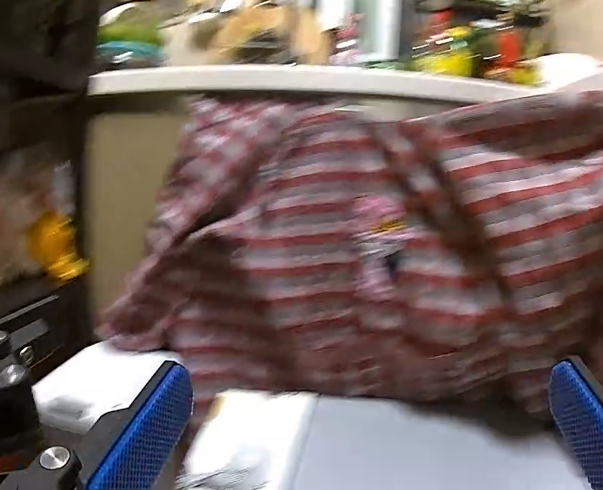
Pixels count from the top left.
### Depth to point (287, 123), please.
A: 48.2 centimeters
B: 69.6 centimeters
B

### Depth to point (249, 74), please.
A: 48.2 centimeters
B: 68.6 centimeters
B

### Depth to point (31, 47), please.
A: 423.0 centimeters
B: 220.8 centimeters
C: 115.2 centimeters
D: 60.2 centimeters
D

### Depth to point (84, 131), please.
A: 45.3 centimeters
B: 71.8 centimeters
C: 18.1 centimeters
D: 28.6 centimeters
B

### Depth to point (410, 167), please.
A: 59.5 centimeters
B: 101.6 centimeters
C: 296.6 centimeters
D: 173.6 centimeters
A

